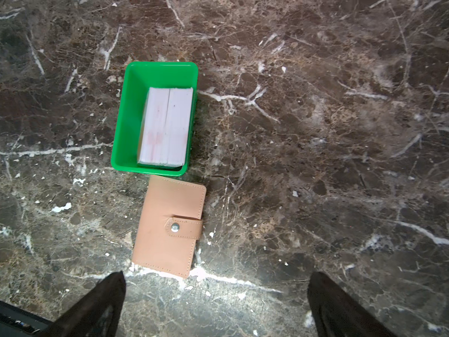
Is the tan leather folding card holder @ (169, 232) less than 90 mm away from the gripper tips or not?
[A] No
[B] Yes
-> A
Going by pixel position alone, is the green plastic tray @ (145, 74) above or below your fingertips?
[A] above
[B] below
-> A
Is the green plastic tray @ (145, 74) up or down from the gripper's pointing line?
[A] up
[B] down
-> A
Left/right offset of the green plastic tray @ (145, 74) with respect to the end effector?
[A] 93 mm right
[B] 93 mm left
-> B
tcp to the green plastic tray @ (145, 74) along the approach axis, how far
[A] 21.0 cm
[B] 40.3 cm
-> A
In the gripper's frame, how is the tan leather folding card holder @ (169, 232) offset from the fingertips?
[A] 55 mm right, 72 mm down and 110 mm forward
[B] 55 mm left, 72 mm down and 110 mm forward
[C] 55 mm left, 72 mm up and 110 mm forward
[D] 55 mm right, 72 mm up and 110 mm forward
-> B
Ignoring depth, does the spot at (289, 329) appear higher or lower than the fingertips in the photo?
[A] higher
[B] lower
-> B
